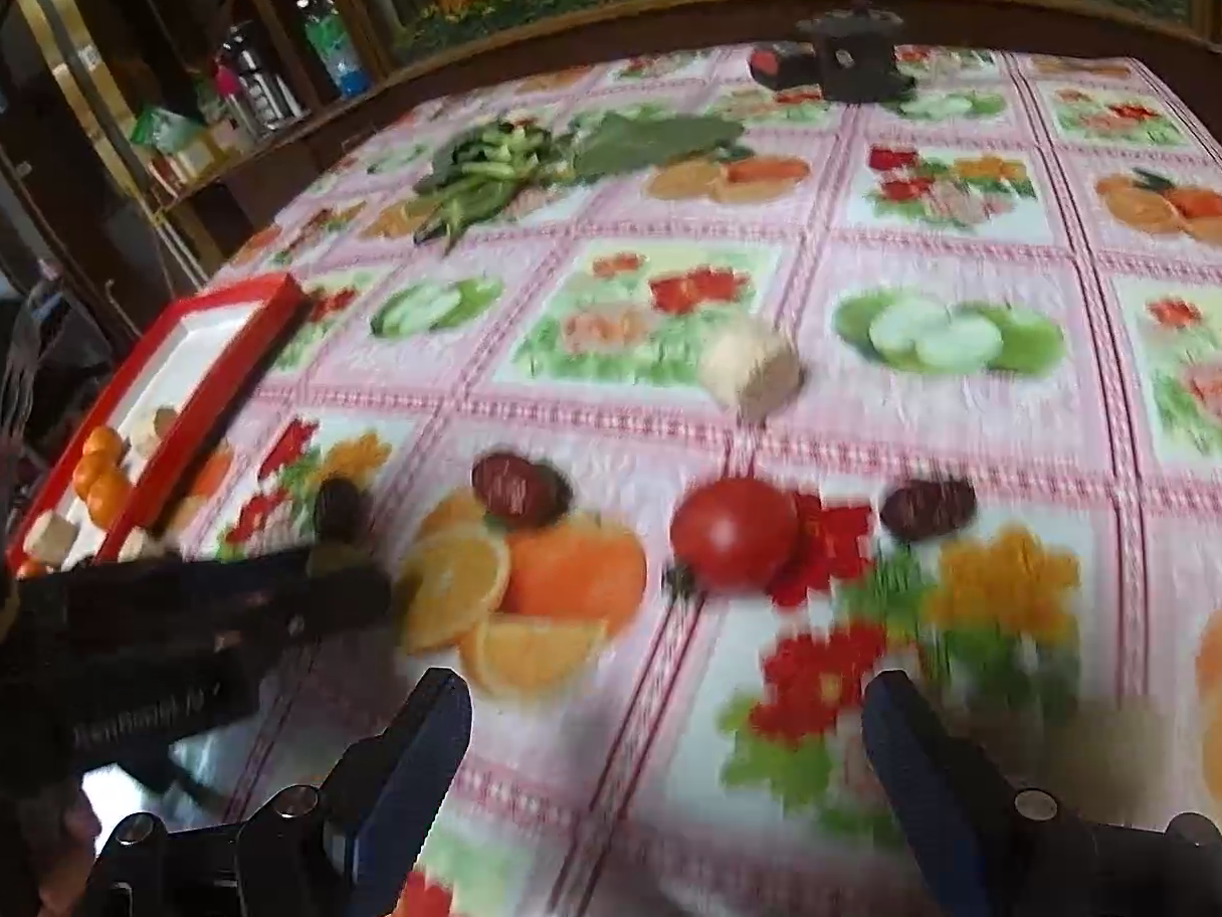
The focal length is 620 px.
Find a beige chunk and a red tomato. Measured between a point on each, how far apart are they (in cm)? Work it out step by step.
Beige chunk: pixel (751, 373), depth ≈ 17.6 cm
Red tomato: pixel (736, 534), depth ≈ 14.6 cm
Difference across the image ≈ 4.6 cm
Depth difference = 17.6 - 14.6 = 3.0 cm
Total distance = √(difference across the image² + depth difference²) = √(4.6² + 3.0²) = 5.5 cm
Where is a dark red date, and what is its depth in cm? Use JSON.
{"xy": [929, 507], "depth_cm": 14.8}
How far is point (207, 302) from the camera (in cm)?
37.0
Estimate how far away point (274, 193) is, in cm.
127.8
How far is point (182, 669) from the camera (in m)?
0.095
